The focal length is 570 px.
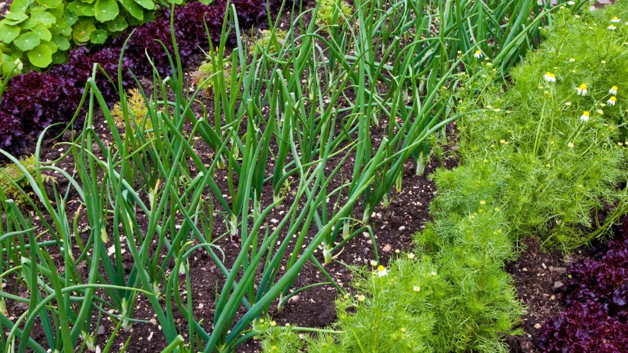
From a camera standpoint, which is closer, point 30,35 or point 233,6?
point 233,6

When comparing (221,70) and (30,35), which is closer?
(221,70)

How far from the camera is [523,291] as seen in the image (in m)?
2.52

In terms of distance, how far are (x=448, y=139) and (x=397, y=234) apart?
2.80 feet

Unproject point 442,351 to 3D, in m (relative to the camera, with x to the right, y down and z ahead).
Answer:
(0.47, 0.65, 2.10)

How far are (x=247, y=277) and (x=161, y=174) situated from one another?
0.93 meters

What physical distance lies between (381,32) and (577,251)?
1.77 metres

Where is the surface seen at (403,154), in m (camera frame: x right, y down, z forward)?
(0.38, -0.09, 2.40)

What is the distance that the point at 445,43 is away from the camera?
334cm

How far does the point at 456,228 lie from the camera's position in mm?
2268

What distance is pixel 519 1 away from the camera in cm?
329

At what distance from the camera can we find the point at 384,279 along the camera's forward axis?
5.70 ft

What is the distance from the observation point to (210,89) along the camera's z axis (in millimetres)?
3575

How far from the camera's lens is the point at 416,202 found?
2899mm

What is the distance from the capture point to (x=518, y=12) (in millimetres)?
3774

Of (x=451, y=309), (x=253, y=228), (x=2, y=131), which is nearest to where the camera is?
(x=253, y=228)

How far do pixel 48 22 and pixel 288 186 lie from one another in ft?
7.30

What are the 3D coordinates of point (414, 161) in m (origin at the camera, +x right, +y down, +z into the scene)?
(0.56, -0.08, 3.16)

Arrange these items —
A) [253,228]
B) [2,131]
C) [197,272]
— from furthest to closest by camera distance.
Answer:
[2,131], [197,272], [253,228]

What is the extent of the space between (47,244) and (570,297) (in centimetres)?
213

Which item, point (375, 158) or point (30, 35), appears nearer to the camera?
point (375, 158)

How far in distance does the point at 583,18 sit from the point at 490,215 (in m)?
2.43

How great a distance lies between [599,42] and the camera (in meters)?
3.19
